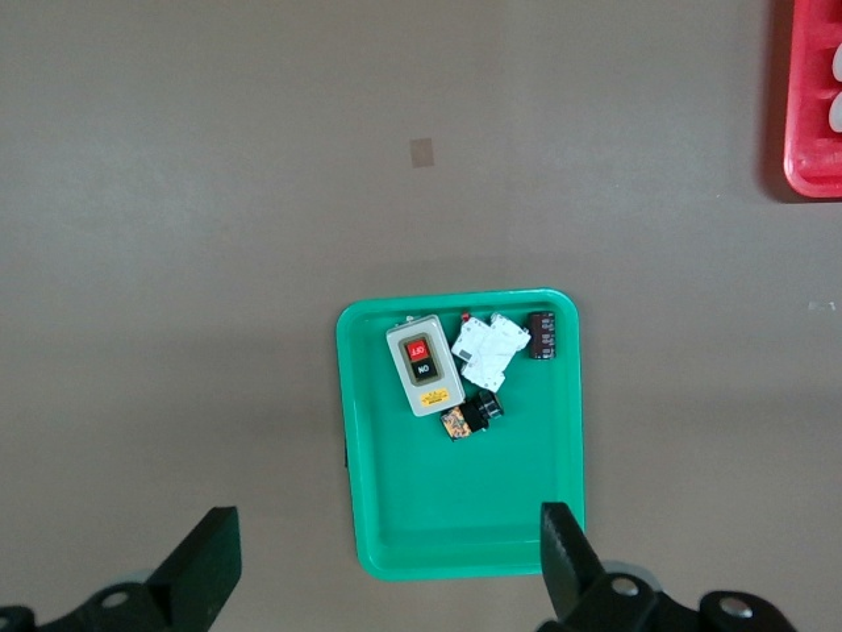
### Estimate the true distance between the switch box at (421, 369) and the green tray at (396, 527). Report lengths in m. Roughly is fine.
Approx. 0.22 meters

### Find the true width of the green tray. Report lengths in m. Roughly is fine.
Approx. 0.27 meters

